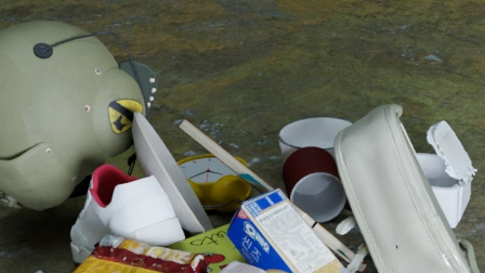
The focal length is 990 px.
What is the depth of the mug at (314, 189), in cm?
130.0
